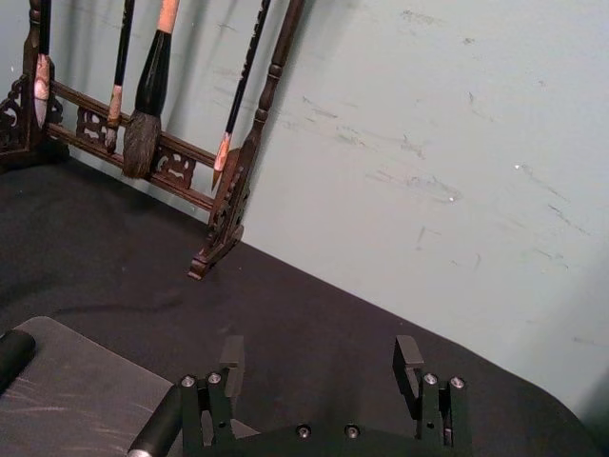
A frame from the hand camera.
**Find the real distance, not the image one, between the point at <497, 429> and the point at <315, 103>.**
34.4 centimeters

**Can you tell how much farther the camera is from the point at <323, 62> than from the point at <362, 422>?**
6.8 centimeters

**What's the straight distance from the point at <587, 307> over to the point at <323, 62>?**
34.9 centimeters

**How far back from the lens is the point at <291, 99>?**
37.7 centimeters

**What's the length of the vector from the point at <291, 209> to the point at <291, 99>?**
11.7 centimeters

